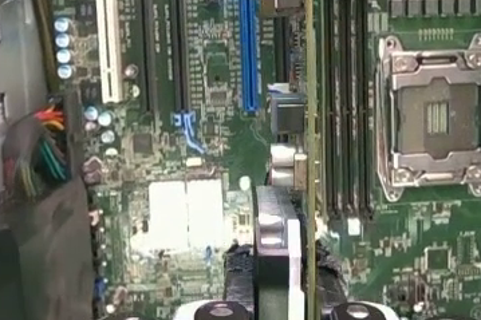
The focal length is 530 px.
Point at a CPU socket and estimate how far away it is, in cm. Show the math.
Position in the image: (436, 97)
Edge pixels: (435, 52), (437, 186)
Apparent size = sqrt((437 - 435)^2 + (186 - 52)^2) = 134 px
Physical size: about 8.3 cm
Distance = focal length * physical size / apparent size = 530 * 8.3 / 134 = 32.8 cm
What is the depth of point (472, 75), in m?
0.32
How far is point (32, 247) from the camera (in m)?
0.22
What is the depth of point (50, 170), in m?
0.29
